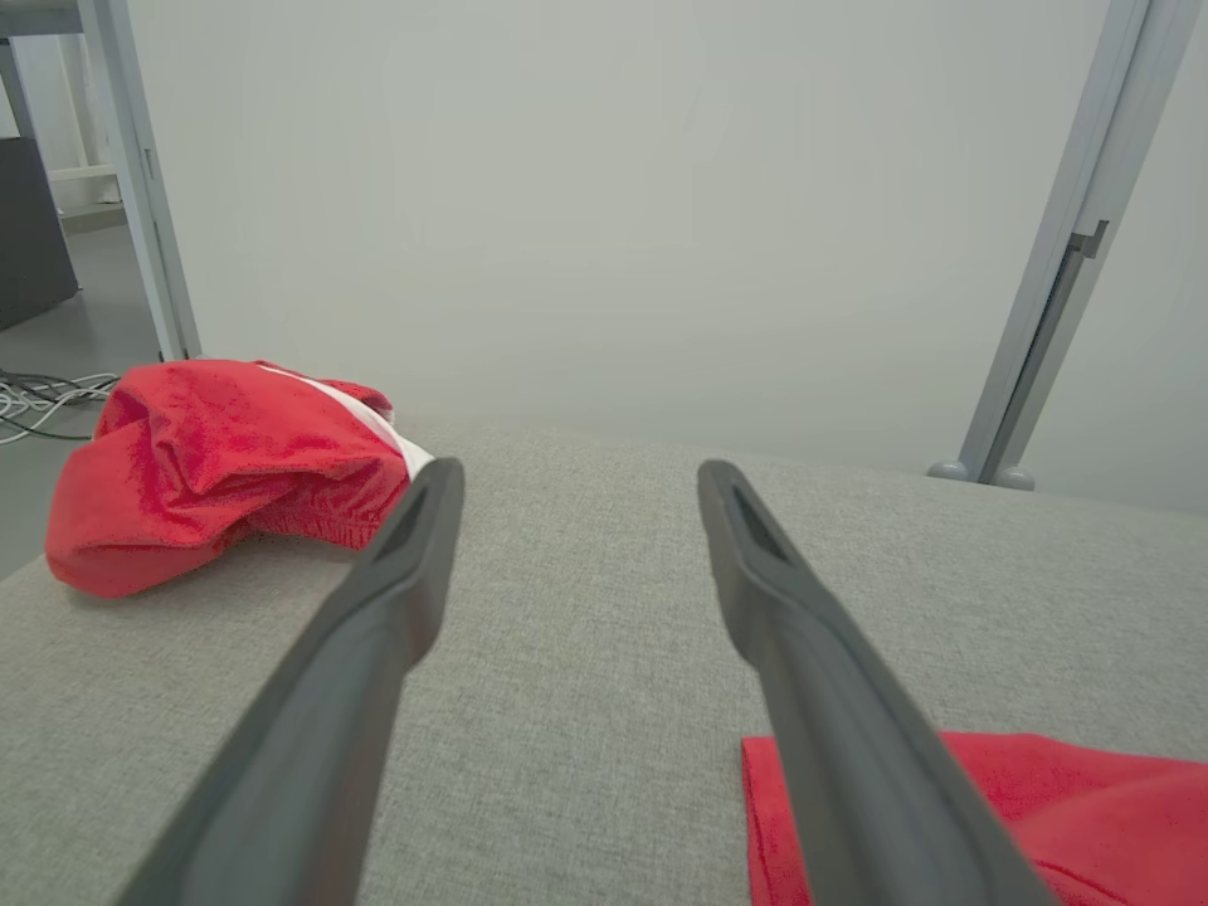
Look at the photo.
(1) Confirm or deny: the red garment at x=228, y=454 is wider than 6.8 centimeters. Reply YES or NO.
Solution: YES.
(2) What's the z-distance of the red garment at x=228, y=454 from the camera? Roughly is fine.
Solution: From the lens, the red garment at x=228, y=454 is about 25 centimeters away.
